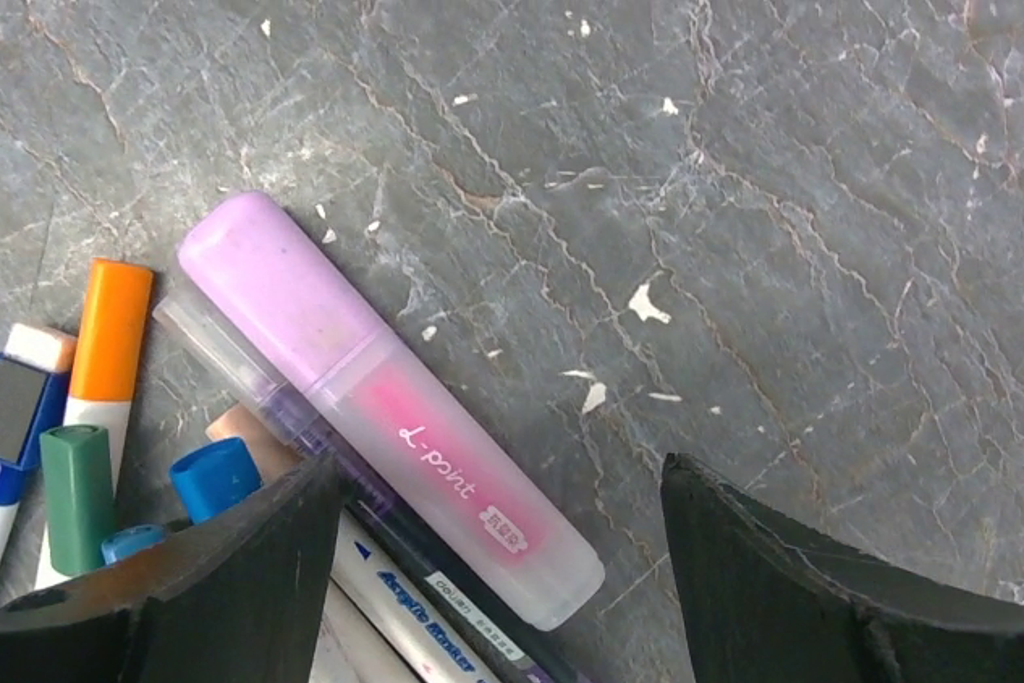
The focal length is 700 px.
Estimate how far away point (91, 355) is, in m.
0.148
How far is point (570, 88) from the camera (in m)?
0.160
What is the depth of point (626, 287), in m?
0.166
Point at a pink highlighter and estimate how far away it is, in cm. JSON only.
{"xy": [376, 395], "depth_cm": 14.8}
